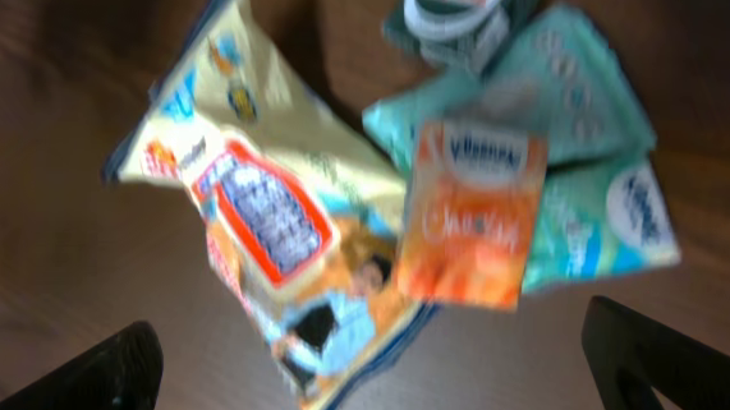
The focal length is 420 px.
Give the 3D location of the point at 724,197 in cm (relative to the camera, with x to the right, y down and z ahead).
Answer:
(17.2, -0.4, 20.0)

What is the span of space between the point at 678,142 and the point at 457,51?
4.73 inches

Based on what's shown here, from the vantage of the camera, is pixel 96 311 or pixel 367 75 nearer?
pixel 367 75

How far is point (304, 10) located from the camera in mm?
256

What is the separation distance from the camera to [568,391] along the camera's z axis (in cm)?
21.4

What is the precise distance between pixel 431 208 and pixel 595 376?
0.09 m

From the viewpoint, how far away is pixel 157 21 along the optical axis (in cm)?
28.4

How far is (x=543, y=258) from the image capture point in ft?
0.62

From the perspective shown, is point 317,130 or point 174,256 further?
point 174,256

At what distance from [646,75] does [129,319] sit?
13.54 inches

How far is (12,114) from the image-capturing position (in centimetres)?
31.5

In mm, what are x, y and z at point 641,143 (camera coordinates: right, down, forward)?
(125, -28, 188)

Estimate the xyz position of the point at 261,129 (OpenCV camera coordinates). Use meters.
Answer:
(-0.050, -0.037, 0.200)

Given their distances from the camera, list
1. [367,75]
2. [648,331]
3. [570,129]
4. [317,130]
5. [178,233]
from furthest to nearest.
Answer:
[178,233] → [367,75] → [317,130] → [570,129] → [648,331]

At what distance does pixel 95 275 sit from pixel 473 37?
0.29 meters

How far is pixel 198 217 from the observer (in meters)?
0.27

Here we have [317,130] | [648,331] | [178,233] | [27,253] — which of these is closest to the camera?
[648,331]

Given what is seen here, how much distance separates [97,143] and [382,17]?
220 millimetres

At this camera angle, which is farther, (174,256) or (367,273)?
(174,256)

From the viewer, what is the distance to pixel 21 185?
0.31 meters

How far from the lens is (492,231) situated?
0.17 metres

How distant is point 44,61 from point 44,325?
19.8cm

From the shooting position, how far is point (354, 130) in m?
0.25
